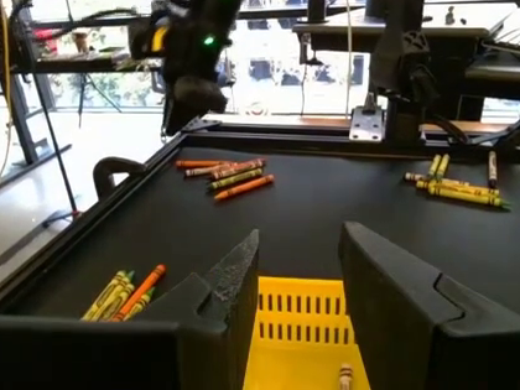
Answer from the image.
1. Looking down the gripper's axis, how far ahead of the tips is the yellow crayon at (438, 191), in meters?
0.367
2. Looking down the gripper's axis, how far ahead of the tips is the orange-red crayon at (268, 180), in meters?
0.421
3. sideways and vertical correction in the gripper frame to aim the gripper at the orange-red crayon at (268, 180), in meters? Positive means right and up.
(0.008, -0.144)
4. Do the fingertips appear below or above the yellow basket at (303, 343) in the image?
above
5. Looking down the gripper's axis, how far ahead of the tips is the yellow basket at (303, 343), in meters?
0.144
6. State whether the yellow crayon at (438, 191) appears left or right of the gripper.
right
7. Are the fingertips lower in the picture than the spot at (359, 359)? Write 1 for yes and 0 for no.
0
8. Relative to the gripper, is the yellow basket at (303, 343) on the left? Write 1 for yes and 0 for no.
0
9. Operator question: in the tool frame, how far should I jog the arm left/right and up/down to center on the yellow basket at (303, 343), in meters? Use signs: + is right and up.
(0.027, -0.170)
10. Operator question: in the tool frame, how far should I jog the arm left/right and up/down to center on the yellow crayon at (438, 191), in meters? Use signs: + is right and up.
(0.220, -0.138)
